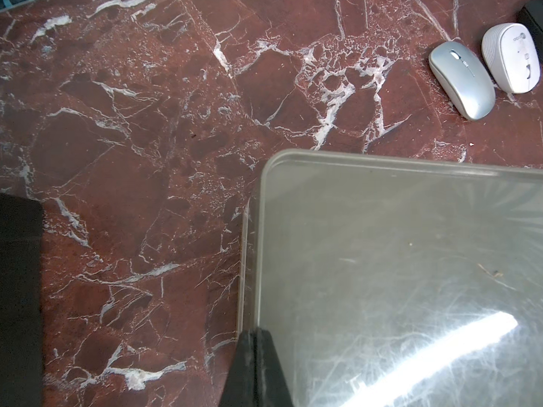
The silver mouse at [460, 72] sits 34.0 cm from the camera.
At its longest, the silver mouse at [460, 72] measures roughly 11.0 cm.
